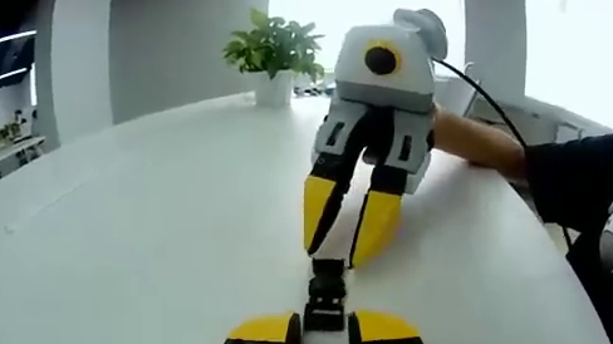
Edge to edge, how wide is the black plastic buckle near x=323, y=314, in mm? ~20 mm
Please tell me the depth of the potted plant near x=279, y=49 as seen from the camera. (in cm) ~79.3 cm
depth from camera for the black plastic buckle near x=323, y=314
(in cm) ~13.0 cm
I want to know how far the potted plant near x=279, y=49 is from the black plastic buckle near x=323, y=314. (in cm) ~85.9 cm
